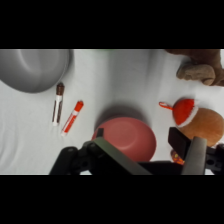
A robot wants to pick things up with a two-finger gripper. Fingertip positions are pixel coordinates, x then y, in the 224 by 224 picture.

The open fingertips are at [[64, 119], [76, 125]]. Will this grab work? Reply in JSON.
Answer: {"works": true}

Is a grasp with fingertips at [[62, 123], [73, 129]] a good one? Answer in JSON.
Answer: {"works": true}

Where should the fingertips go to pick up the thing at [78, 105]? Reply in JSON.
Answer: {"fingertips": [[66, 115], [78, 122]]}

